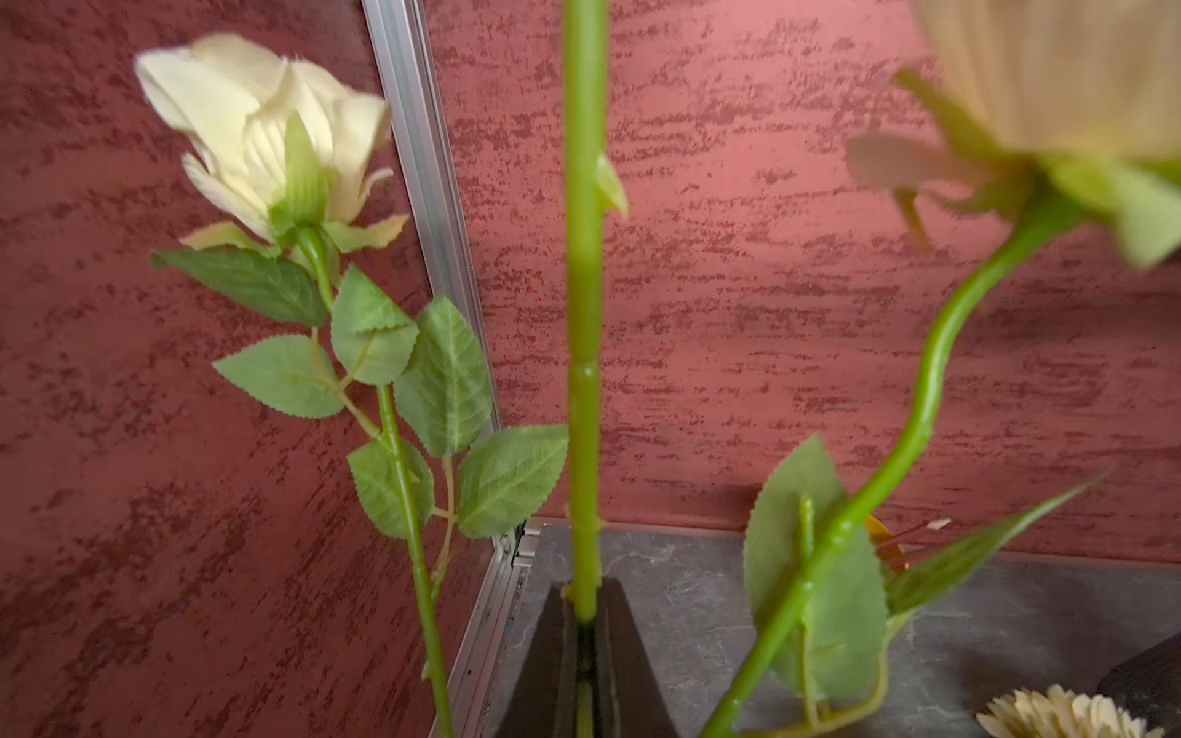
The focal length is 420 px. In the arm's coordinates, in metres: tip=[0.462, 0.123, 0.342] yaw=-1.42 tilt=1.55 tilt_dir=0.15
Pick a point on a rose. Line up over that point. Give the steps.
Rose: at (223, 90)
Where the gripper would land: (586, 601)
Gap right in the picture ≈ -0.114 m
Gap up in the picture ≈ 0.102 m
Picture right, in the arm's axes = (cos(yaw), sin(yaw)) = (cos(-1.42), sin(-1.42)) = (0.150, -0.989)
Picture up, in the arm's axes = (-sin(yaw), cos(yaw)) = (0.989, 0.150)
Move = gap right · picture right + gap up · picture up = -0.114 · (0.150, -0.989) + 0.102 · (0.989, 0.150) = (0.084, 0.128) m
New position = tip + move = (0.462, 0.123) + (0.084, 0.128) = (0.546, 0.251) m
Length of the move = √(0.084² + 0.128²) = 0.153 m
Lined up before moving (within 0.02 m)? 0.153 ≥ 0.02, so no
